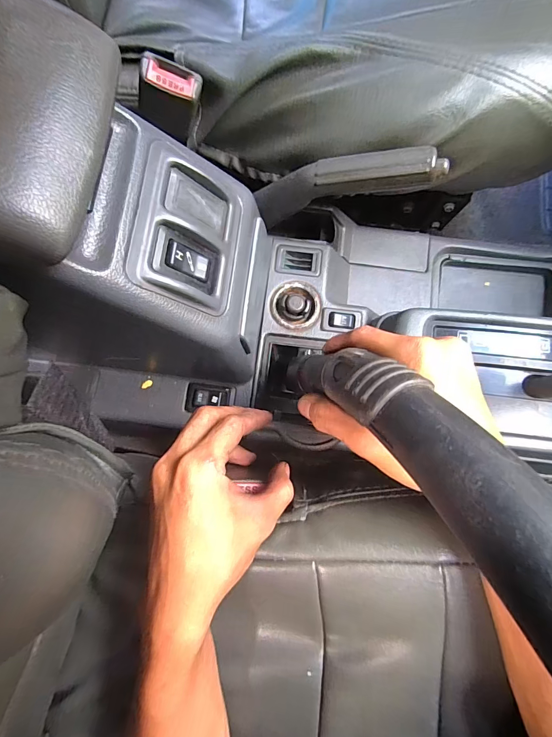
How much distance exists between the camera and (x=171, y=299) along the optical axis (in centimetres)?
22.3

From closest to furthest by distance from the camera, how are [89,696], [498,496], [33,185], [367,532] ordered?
1. [498,496]
2. [33,185]
3. [367,532]
4. [89,696]

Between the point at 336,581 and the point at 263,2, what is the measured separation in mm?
510

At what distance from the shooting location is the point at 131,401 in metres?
0.354

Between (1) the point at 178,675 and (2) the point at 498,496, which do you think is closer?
(2) the point at 498,496

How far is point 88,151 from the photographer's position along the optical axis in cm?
16.0

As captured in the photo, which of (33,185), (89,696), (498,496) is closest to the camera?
(498,496)

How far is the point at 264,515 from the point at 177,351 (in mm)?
191

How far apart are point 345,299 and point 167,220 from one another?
0.778 ft

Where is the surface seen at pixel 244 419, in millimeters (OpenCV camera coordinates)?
(-21, 33, 239)

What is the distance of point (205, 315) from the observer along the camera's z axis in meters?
0.241

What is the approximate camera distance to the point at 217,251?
0.812ft

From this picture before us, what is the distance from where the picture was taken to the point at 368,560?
22.9cm

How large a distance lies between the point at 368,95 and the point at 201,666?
0.411m

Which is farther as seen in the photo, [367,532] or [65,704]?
[65,704]

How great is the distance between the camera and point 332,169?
303 millimetres

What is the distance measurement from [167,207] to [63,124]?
7.1 centimetres

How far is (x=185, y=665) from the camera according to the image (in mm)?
197

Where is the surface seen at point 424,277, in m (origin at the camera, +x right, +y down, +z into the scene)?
(0.170, -0.104, 0.420)

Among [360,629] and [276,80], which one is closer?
[360,629]

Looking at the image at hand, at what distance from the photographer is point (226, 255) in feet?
0.834

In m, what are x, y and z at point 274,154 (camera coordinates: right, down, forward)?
(-0.002, -0.195, 0.333)

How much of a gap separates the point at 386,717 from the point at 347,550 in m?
0.117
